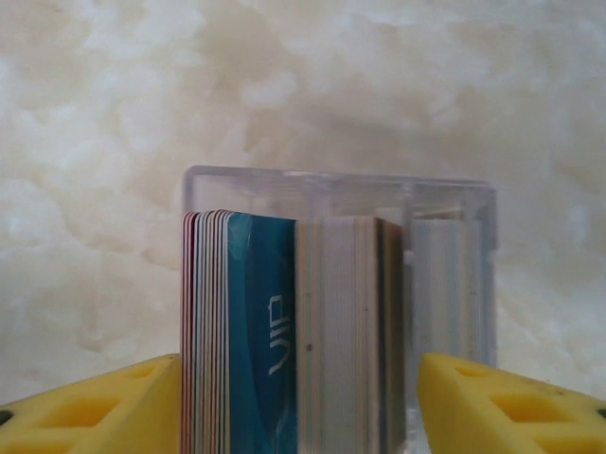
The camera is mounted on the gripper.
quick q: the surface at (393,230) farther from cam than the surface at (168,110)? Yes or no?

no

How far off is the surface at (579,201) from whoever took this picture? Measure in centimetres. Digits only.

17.7

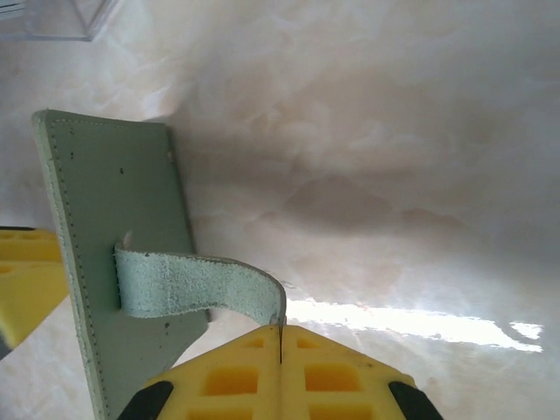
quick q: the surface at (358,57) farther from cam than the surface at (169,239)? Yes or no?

no

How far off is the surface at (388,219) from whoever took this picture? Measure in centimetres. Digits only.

12.3

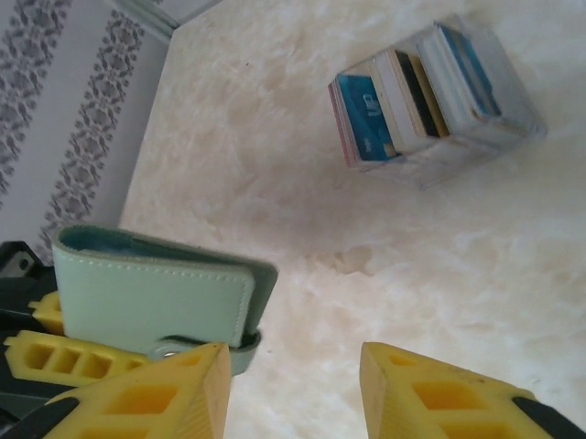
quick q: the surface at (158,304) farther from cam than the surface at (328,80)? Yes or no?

no

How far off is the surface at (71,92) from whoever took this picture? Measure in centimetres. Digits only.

66.1

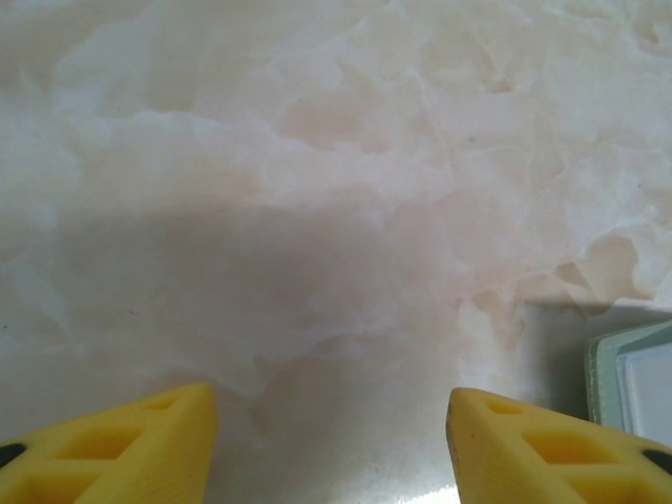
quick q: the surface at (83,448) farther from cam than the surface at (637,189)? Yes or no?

no

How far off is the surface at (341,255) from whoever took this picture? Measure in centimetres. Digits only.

11.9

